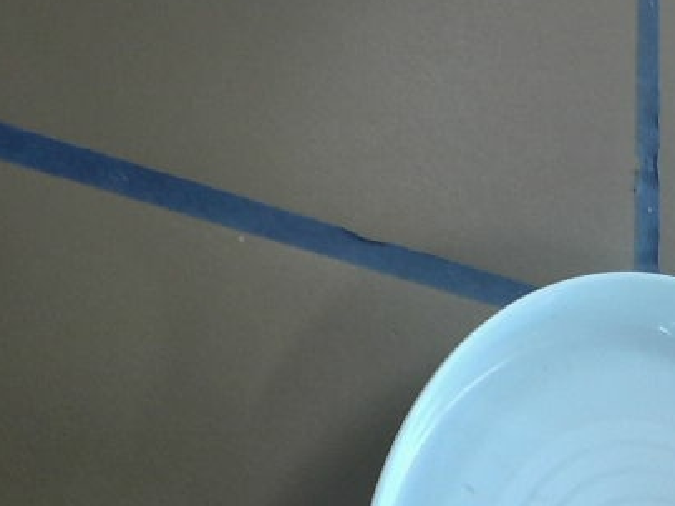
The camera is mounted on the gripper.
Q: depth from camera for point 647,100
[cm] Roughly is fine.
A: about 28 cm
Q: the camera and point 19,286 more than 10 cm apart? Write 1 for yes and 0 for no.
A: 1
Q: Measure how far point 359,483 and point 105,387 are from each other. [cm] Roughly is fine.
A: about 7 cm
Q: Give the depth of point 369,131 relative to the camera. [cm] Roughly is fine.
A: about 23 cm
